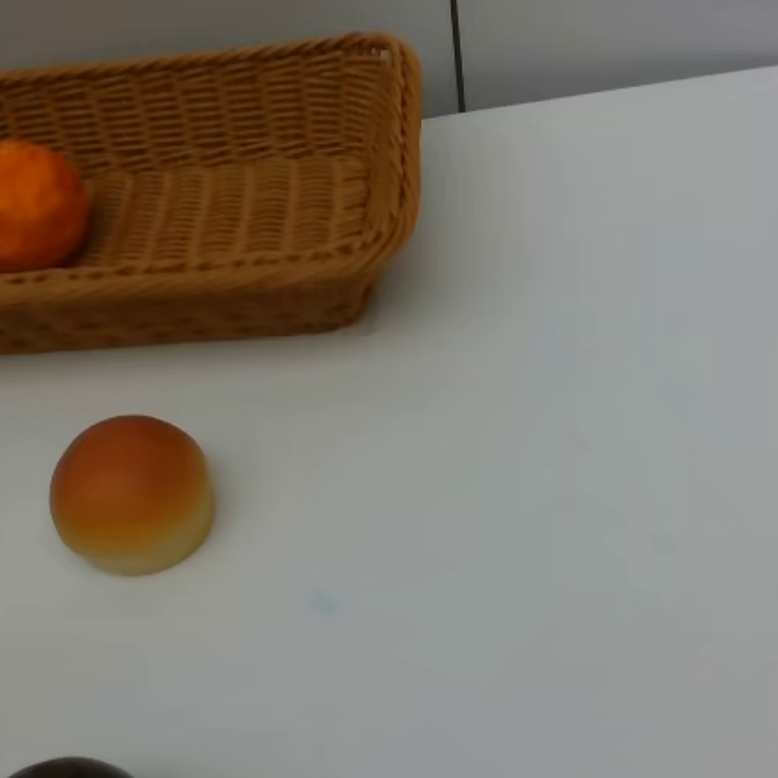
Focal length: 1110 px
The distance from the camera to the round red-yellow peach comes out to 43.6 cm.
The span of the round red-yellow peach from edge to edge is 6.6 cm.
